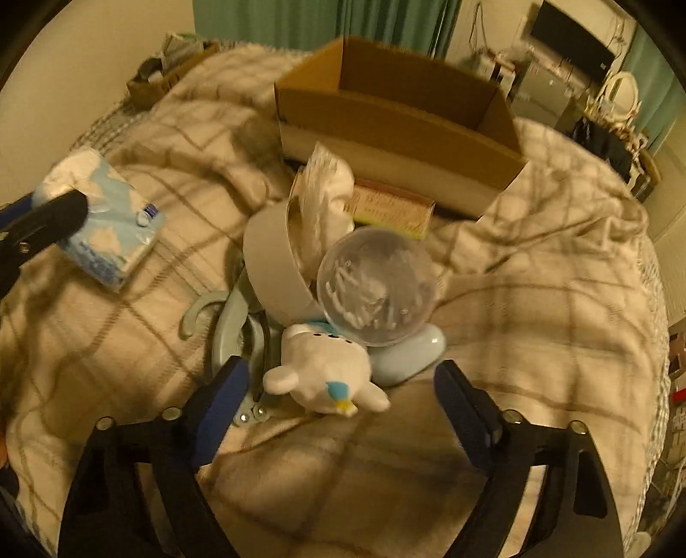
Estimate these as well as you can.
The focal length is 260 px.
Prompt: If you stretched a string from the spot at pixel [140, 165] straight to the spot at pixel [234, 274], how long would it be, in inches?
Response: Roughly 6.1 in.

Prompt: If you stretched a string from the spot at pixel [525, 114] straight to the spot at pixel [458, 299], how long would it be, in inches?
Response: Roughly 80.0 in.

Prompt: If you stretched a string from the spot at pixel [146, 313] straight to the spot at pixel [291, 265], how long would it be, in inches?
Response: Roughly 3.5 in.

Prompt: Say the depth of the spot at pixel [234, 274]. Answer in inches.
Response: Roughly 6.2 in.

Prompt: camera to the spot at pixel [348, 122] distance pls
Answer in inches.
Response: Roughly 7.0 in.

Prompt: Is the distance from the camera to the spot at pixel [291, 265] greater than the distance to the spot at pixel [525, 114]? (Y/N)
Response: N.

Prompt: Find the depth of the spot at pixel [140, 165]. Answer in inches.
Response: Roughly 6.6 in.

